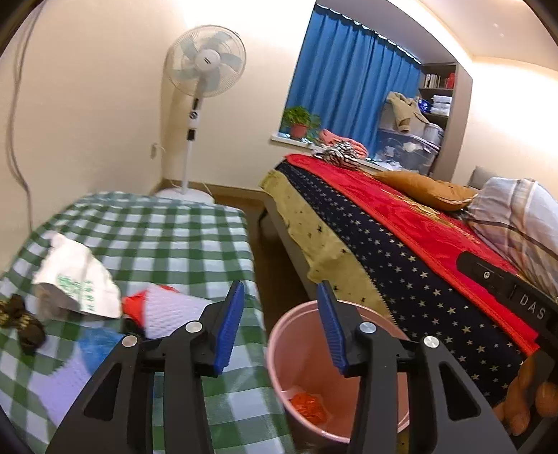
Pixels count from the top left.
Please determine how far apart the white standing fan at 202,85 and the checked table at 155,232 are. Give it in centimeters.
about 102 centimeters

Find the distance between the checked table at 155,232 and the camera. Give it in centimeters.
about 40 centimeters

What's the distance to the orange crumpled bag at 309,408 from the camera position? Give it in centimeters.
about 35 centimeters

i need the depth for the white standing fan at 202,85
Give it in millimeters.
about 1003 millimeters

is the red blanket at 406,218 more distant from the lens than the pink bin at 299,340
yes

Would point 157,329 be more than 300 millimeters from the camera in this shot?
no

